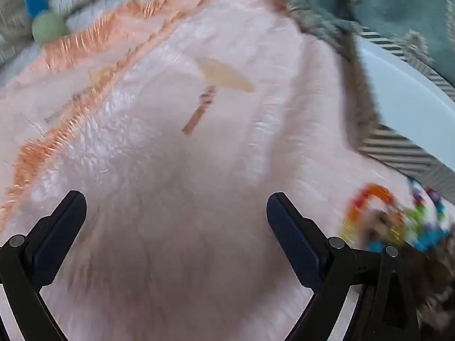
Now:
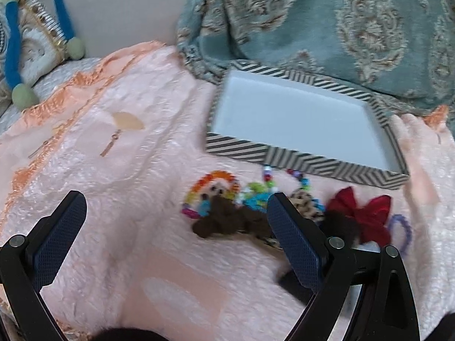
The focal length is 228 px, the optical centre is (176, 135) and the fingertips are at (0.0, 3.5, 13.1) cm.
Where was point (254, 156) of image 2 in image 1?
[413, 168]
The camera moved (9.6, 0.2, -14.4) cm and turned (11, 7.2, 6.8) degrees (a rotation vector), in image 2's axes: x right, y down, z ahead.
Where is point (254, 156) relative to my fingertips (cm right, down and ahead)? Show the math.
Match in image 1: (413, 168)
Lens distortion: too large to triangulate
Depth ≈ 27.8 cm
Right of the camera ≈ 10.0 cm
Down from the camera ≈ 2.7 cm
Offset = (right, down, depth) − fingertips = (10.0, 2.7, 27.8) − (0.0, 3.5, 13.1) = (10.0, -0.8, 14.7) cm
Is that point where the fingertips would close? no
